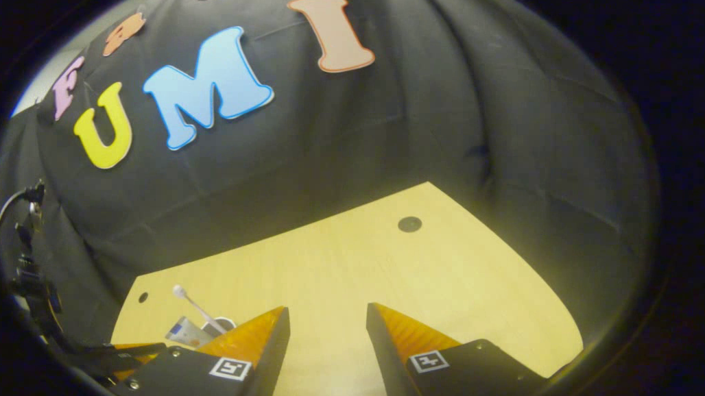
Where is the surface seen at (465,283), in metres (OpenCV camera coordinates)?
(0.186, 0.143, 0.302)

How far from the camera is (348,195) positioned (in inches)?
24.70

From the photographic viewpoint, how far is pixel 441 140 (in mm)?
617

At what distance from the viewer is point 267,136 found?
1.630ft

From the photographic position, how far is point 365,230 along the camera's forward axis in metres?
0.508

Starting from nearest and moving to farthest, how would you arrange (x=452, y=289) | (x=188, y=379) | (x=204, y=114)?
(x=188, y=379)
(x=452, y=289)
(x=204, y=114)

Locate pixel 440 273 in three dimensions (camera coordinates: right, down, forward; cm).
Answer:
(15.2, 13.5, 33.8)

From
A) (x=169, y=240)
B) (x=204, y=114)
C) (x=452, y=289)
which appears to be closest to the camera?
(x=452, y=289)

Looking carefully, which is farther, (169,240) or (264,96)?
(169,240)

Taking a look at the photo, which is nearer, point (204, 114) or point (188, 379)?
point (188, 379)

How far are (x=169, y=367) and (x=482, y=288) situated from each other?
37.8cm

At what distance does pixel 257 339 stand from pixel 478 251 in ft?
1.295

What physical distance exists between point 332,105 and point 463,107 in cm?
39.3

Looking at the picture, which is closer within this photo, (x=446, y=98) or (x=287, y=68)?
(x=287, y=68)

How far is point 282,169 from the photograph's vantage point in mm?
543

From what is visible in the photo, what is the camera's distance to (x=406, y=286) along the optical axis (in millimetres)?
332

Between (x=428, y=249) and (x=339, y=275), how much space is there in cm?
17.8

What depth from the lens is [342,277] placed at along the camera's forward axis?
1.249 ft

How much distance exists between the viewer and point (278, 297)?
0.358 metres

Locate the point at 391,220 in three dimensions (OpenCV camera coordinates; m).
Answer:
(0.091, 0.057, 0.520)

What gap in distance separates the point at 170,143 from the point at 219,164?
0.165 m

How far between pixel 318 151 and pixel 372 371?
52.3 centimetres

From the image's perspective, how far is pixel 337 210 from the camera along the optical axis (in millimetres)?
637
